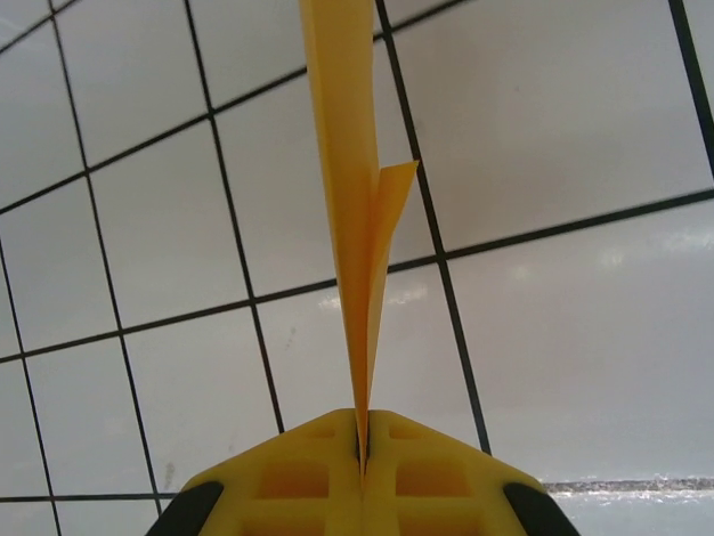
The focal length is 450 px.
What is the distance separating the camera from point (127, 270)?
26.5 cm

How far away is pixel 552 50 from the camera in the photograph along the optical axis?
16.9cm

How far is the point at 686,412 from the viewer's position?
0.16 metres

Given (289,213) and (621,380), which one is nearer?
(621,380)

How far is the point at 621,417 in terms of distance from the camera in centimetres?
16.8

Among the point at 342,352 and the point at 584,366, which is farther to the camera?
the point at 342,352

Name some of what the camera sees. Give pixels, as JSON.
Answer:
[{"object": "narrow orange-yellow paper plane", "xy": [357, 187]}]

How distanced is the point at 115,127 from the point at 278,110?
0.11 meters

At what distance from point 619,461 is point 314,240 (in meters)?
0.15

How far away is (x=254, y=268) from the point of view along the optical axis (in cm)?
22.9

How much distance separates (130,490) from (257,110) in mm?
241

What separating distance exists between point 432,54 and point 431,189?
56mm

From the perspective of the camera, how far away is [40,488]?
0.31 m

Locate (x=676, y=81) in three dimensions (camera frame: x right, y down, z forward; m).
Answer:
(0.111, -0.064, 0.155)

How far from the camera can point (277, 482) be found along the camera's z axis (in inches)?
2.70

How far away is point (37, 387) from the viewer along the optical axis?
30.6 cm

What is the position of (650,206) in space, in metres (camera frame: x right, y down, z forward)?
(0.105, -0.022, 0.160)

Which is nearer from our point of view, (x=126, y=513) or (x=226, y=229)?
(x=226, y=229)
